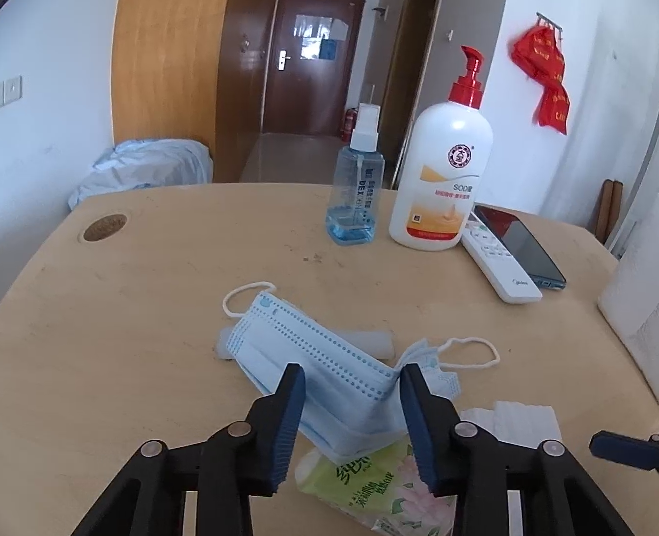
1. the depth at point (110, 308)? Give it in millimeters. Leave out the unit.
187
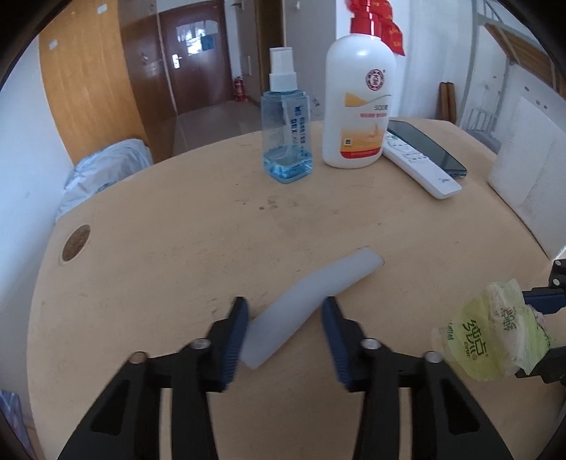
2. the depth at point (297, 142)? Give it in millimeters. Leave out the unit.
178
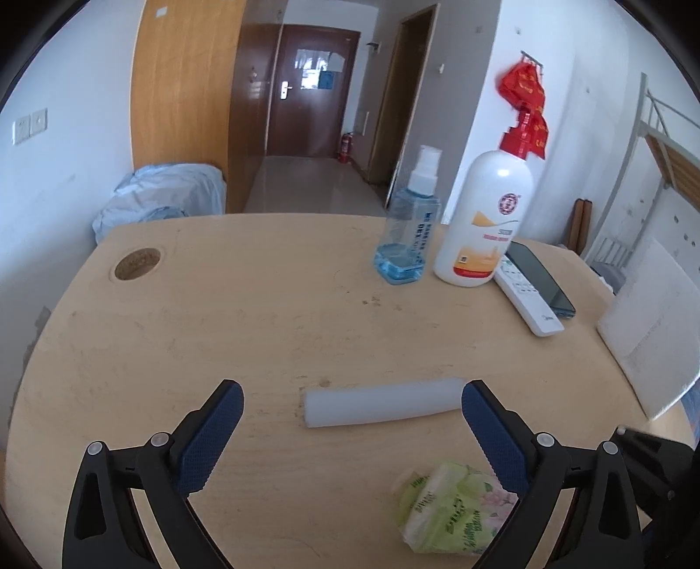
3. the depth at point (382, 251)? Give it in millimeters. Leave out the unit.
250
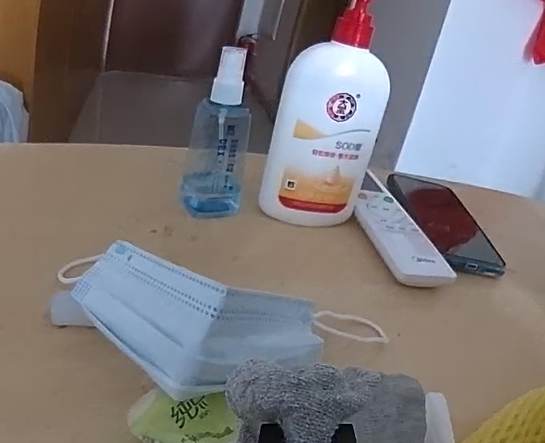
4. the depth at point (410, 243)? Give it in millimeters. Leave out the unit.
368
